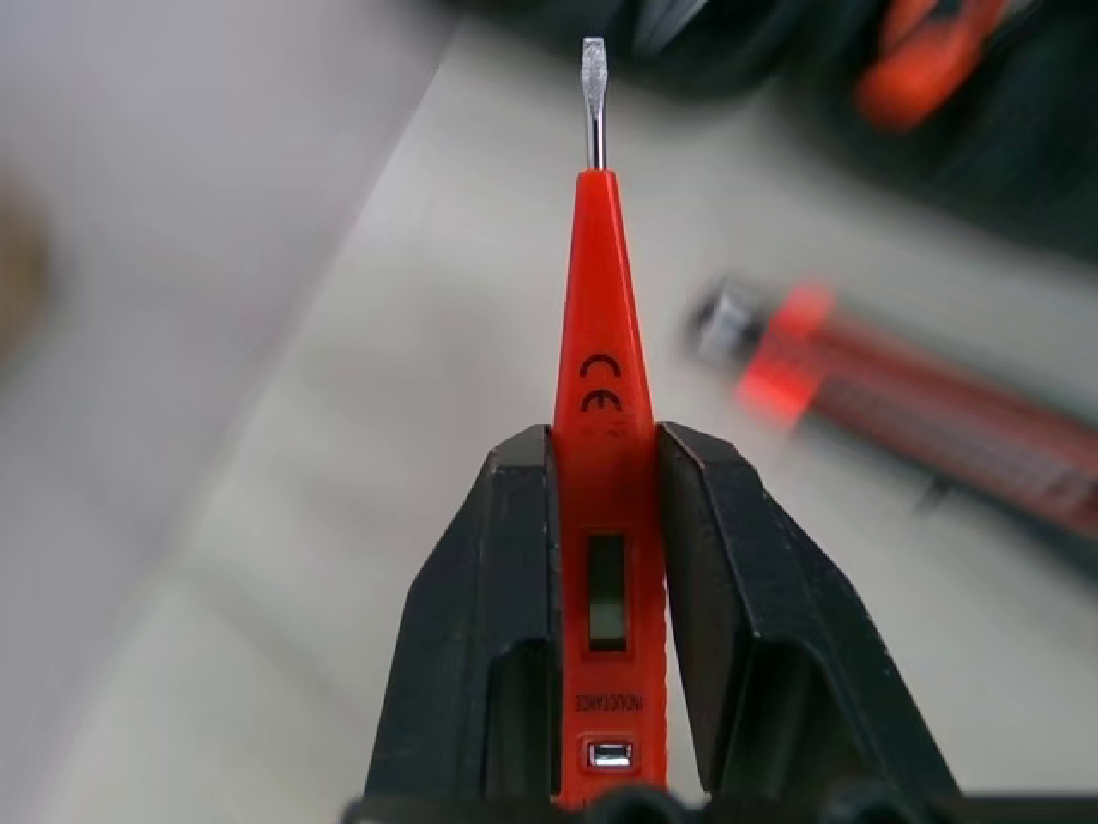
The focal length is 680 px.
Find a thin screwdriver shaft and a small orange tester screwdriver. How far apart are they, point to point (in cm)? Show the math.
Thin screwdriver shaft: at (592, 69), depth ≈ 10.2 cm
Small orange tester screwdriver: at (604, 428), depth ≈ 9.5 cm
Offset in the image plane ≈ 5.4 cm
Depth offset = 10.2 - 9.5 = 0.7 cm
Distance = √(offset in the image plane² + depth offset²) = √(5.4² + 0.7²) = 5.4 cm
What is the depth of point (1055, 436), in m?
0.143
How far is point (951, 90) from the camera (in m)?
0.160
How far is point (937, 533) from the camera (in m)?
0.152
